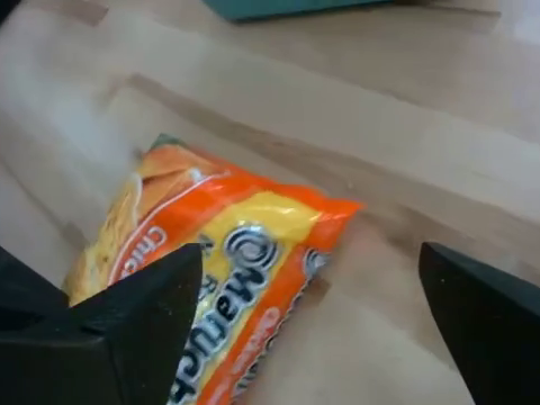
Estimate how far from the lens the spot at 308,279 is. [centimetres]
About 15.1 centimetres.
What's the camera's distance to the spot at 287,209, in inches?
The depth is 5.9 inches.
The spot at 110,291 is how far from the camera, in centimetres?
That's 7.6 centimetres.
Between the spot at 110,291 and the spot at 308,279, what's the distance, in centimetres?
Around 9.0 centimetres, point to point.
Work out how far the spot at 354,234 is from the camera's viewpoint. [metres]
0.159 metres from the camera.
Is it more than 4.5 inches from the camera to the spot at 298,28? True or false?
true
